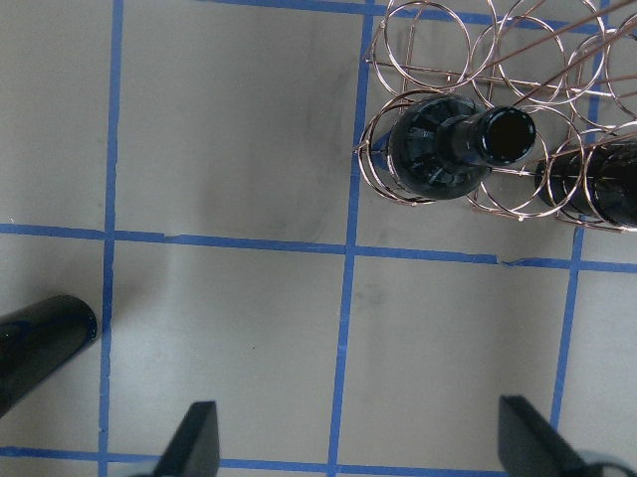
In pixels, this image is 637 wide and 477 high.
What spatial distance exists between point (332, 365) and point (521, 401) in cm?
36.1

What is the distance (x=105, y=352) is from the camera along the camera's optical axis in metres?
0.477

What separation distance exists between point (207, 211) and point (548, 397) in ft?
1.357

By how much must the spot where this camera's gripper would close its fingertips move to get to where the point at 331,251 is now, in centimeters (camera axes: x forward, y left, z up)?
(31.4, 0.3, 4.3)

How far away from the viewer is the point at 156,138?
456mm

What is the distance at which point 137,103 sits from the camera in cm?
45.2

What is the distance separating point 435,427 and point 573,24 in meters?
0.434

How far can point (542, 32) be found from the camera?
0.457 m

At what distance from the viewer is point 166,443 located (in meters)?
0.489

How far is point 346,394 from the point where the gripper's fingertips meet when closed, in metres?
0.347

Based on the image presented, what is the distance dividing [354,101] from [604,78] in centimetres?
25.5

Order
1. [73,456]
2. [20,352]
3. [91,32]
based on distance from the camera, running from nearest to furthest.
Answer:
1. [20,352]
2. [91,32]
3. [73,456]

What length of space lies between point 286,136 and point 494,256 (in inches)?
9.74

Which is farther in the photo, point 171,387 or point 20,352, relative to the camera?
point 171,387

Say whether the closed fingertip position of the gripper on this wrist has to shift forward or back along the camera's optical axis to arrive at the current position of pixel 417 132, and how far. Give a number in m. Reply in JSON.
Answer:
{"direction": "forward", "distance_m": 0.135}

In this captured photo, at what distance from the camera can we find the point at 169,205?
0.463m

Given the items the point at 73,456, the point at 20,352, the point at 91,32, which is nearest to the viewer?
the point at 20,352

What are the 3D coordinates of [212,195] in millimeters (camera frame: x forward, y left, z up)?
(464, 113, 41)

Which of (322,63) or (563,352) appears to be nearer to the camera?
(322,63)

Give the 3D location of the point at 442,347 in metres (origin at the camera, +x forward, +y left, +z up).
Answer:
(0.487, -0.125, -0.119)

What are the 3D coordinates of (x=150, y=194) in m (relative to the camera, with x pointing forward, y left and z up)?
(0.462, 0.174, 0.041)

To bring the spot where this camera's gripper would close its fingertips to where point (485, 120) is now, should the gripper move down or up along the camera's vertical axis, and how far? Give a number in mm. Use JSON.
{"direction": "up", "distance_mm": 114}

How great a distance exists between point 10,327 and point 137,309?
0.412 feet

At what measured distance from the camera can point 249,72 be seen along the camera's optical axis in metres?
0.452

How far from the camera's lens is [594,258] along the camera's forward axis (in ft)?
1.581

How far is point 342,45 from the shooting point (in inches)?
17.81
